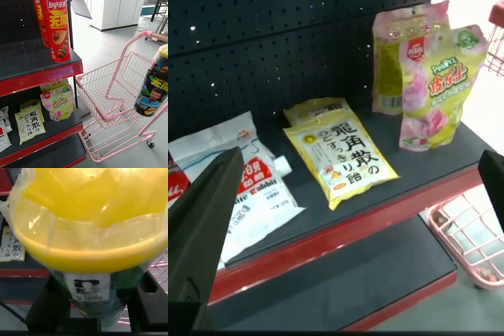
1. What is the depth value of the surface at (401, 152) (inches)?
22.5
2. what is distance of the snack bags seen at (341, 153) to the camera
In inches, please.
20.9
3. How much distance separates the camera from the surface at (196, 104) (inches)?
21.8
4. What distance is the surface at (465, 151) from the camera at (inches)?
22.7
